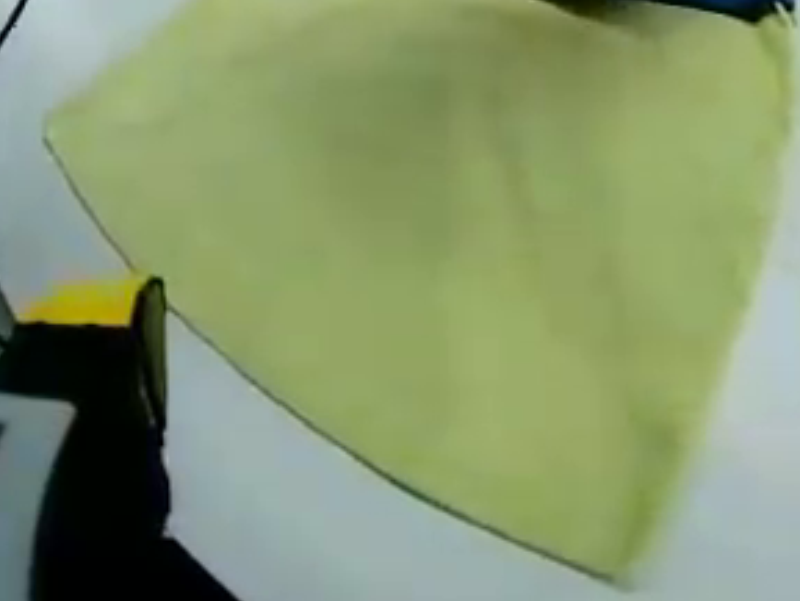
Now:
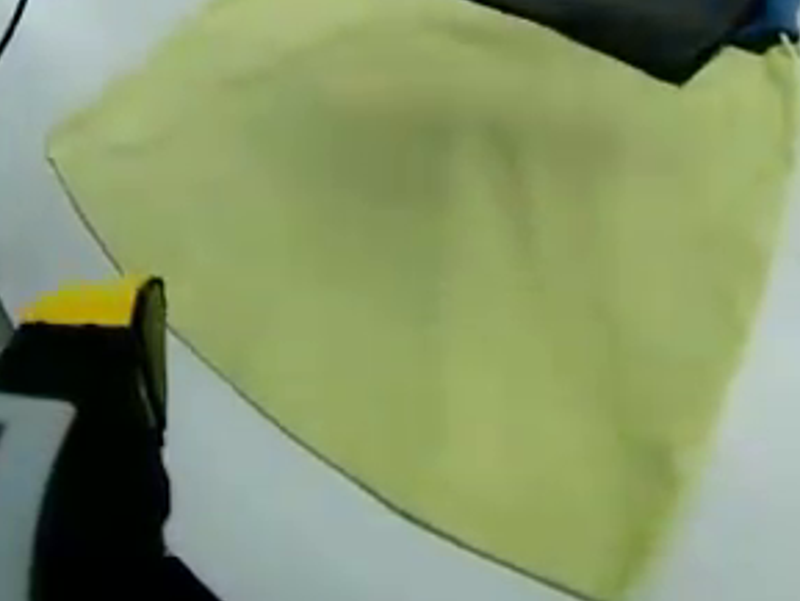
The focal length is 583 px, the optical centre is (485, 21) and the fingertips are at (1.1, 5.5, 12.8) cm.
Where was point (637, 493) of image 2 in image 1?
[640, 465]
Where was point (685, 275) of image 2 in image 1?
[684, 243]
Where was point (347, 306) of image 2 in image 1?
[349, 281]
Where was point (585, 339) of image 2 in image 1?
[586, 309]
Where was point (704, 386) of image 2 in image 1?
[706, 353]
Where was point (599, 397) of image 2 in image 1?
[600, 367]
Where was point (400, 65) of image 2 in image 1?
[399, 40]
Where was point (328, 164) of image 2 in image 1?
[329, 140]
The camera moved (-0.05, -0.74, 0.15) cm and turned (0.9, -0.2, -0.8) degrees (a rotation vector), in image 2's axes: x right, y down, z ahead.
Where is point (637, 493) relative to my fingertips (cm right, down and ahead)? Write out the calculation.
Match in image 1: (640, 465)
Lens distortion: too large to triangulate
Depth ≈ 12.4 cm
Right of the camera ≈ 4.4 cm
Down from the camera ≈ 13.7 cm
From the fingertips = (right, down, depth) - fingertips = (4.4, 13.7, 12.4) - (1.1, 5.5, 12.8) = (3.3, 8.2, -0.4) cm
Would closing now pinch that exact spot? no
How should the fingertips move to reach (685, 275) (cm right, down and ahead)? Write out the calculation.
Match in image 1: (684, 243)
Lens distortion: too large to triangulate
Depth ≈ 17.9 cm
Right of the camera ≈ 6.9 cm
Down from the camera ≈ 8.7 cm
From the fingertips = (right, down, depth) - fingertips = (6.9, 8.7, 17.9) - (1.1, 5.5, 12.8) = (5.8, 3.2, 5.1) cm
Would closing now pinch that exact spot? no
